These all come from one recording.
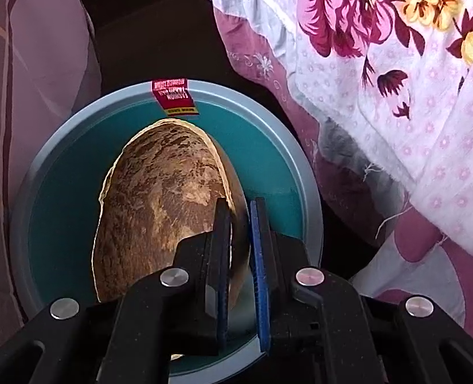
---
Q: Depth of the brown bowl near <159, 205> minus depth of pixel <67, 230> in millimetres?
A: -112
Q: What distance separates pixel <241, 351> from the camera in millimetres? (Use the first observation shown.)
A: 193
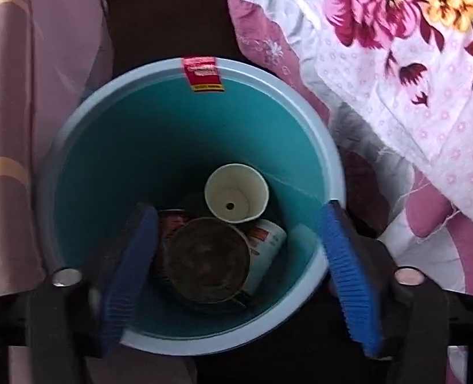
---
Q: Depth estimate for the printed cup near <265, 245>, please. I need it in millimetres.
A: 425
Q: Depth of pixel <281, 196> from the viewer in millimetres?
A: 402
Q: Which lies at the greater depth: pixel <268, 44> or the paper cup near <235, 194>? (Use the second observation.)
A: pixel <268, 44>
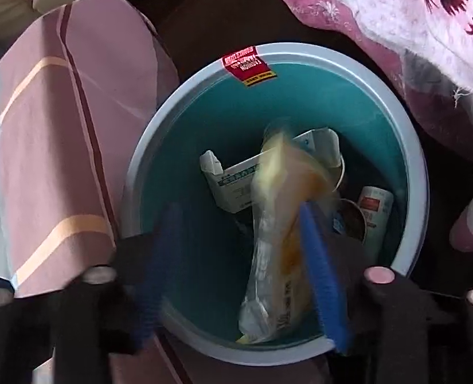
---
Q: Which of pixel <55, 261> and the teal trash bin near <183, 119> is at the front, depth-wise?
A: pixel <55, 261>
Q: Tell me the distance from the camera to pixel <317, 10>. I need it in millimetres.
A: 474
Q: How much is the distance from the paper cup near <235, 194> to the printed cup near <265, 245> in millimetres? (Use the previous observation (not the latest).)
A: 72
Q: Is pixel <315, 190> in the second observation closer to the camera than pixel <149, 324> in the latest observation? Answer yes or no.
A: No
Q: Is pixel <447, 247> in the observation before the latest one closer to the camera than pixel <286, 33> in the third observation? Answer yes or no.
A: Yes
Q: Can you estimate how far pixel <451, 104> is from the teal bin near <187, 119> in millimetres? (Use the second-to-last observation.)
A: 244
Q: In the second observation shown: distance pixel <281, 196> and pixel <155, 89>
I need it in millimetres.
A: 187
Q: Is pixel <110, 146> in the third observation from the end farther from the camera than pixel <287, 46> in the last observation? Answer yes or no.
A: Yes
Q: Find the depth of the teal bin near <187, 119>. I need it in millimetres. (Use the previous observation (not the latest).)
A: 344
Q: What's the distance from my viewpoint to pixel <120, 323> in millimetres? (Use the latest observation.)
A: 74
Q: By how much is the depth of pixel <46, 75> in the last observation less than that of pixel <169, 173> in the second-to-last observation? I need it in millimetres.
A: 81
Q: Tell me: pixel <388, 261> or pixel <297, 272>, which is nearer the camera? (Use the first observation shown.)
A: pixel <297, 272>
